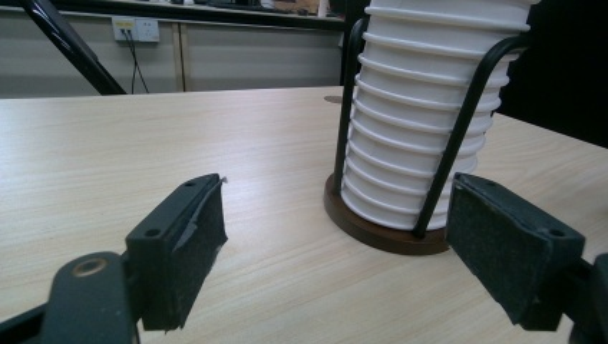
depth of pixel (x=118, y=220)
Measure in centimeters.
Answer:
19.8
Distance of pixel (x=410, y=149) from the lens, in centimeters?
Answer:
17.2
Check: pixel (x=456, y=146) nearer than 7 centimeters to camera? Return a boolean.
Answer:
false
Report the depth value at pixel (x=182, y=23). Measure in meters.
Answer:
1.359
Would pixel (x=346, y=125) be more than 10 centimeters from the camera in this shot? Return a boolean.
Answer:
true
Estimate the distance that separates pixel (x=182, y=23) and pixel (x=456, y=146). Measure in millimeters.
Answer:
1487
